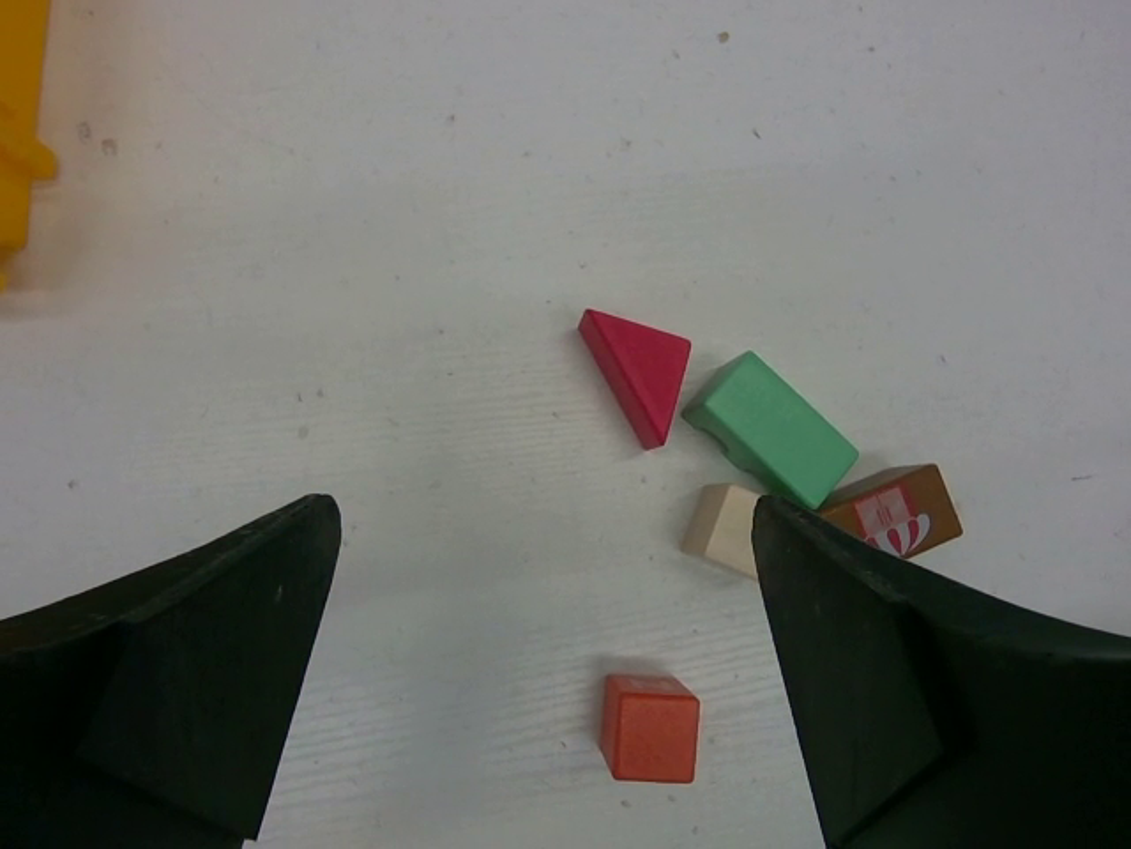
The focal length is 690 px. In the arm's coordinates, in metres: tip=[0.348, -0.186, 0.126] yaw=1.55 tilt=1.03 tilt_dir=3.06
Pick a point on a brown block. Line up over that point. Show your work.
Brown block: pixel (893, 510)
Going straight down, the gripper lands at: (519, 551)
Error right in the picture ≈ 0.143 m
Error up in the picture ≈ 0.015 m
Picture right, in the arm's axes = (cos(yaw), sin(yaw)) = (cos(1.55), sin(1.55)) = (0.021, 1.000)
Picture up, in the arm's axes = (-sin(yaw), cos(yaw)) = (-1.000, 0.021)
Move = error right × picture right + error up × picture up = 0.143 × (0.021, 1.000) + 0.015 × (-1.000, 0.021) = (-0.012, 0.143) m
Goal = tip + move = (0.348, -0.186) + (-0.012, 0.143) = (0.336, -0.043) m
Distance to move = √((-0.012)² + 0.143²) = 0.144 m
Lined up before moving (within 0.02 m)? 0.144 ≥ 0.02, so no
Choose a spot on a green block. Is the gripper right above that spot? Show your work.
Green block: pixel (771, 428)
Going straight down, the gripper lands at: (519, 551)
Error right in the picture ≈ 0.095 m
Error up in the picture ≈ 0.046 m
Picture right, in the arm's axes = (cos(yaw), sin(yaw)) = (cos(1.55), sin(1.55)) = (0.021, 1.000)
Picture up, in the arm's axes = (-sin(yaw), cos(yaw)) = (-1.000, 0.021)
Move = error right × picture right + error up × picture up = 0.095 × (0.021, 1.000) + 0.046 × (-1.000, 0.021) = (-0.044, 0.096) m
Goal = tip + move = (0.348, -0.186) + (-0.044, 0.096) = (0.304, -0.090) m
Distance to move = √((-0.044)² + 0.096²) = 0.106 m
Lined up (within 0.02 m)? 0.106 ≥ 0.02, so no
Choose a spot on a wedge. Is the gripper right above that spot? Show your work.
Wedge: pixel (637, 370)
Going straight down, the gripper lands at: (519, 551)
Error right in the picture ≈ 0.042 m
Error up in the picture ≈ 0.066 m
Picture right, in the arm's axes = (cos(yaw), sin(yaw)) = (cos(1.55), sin(1.55)) = (0.021, 1.000)
Picture up, in the arm's axes = (-sin(yaw), cos(yaw)) = (-1.000, 0.021)
Move = error right × picture right + error up × picture up = 0.042 × (0.021, 1.000) + 0.066 × (-1.000, 0.021) = (-0.065, 0.043) m
Goal = tip + move = (0.348, -0.186) + (-0.065, 0.043) = (0.283, -0.143) m
Distance to move = √((-0.065)² + 0.043²) = 0.078 m
Lined up (within 0.02 m)? 0.078 ≥ 0.02, so no
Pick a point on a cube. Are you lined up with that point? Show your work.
Cube: pixel (647, 726)
Going straight down, the gripper lands at: (519, 551)
Error right in the picture ≈ 0.045 m
Error up in the picture ≈ -0.061 m
Picture right, in the arm's axes = (cos(yaw), sin(yaw)) = (cos(1.55), sin(1.55)) = (0.021, 1.000)
Picture up, in the arm's axes = (-sin(yaw), cos(yaw)) = (-1.000, 0.021)
Move = error right × picture right + error up × picture up = 0.045 × (0.021, 1.000) + (-0.061) × (-1.000, 0.021) = (0.062, 0.044) m
Goal = tip + move = (0.348, -0.186) + (0.062, 0.044) = (0.410, -0.142) m
Distance to move = √(0.062² + 0.044²) = 0.076 m
Lined up (within 0.02 m)? 0.076 ≥ 0.02, so no
